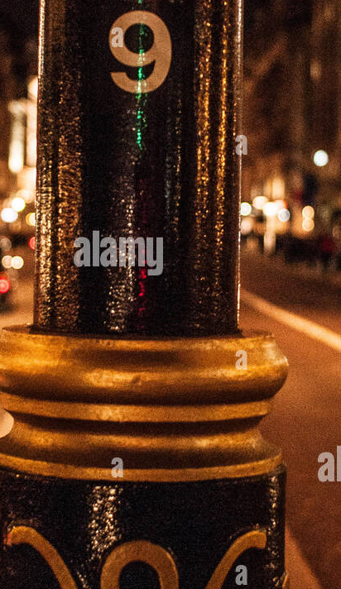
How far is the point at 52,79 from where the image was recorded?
2538mm

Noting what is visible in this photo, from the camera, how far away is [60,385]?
2353mm

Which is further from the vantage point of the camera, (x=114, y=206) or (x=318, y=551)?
(x=318, y=551)

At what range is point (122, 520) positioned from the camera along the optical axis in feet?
7.65

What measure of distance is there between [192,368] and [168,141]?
45cm

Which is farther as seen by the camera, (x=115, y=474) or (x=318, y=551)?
(x=318, y=551)

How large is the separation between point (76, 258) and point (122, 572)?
2.00 feet

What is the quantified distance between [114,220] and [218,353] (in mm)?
324

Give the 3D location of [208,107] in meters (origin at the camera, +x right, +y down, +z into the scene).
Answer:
(0.08, -0.37, 2.51)

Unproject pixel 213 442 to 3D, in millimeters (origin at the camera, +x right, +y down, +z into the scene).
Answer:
(81, 279, 2395)

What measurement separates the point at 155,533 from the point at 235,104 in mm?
887

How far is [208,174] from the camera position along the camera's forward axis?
2507 mm

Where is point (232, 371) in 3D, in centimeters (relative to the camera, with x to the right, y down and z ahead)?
(12, 14, 239)

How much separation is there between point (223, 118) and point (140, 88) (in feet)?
0.65

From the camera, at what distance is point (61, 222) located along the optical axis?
2.52 m

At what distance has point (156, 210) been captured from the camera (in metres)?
2.44

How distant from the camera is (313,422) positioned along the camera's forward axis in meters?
13.7

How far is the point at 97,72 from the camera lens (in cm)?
246

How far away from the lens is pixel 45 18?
2.59 m

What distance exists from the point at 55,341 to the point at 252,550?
54cm
